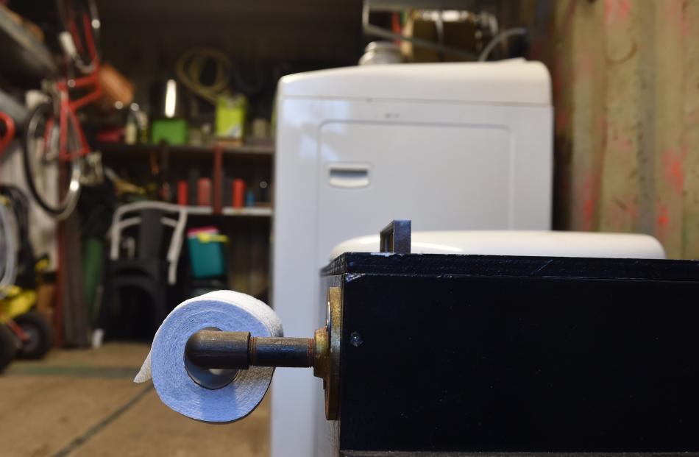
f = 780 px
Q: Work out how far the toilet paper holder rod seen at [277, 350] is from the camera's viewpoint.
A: approximately 0.643 m
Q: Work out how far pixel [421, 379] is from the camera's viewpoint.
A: approximately 0.639 m
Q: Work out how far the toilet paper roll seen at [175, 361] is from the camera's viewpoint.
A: approximately 0.651 m
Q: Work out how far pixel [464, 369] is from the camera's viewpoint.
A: approximately 0.640 m
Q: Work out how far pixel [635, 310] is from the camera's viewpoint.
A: approximately 0.644 m
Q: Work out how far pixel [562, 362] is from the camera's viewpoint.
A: approximately 0.643 m
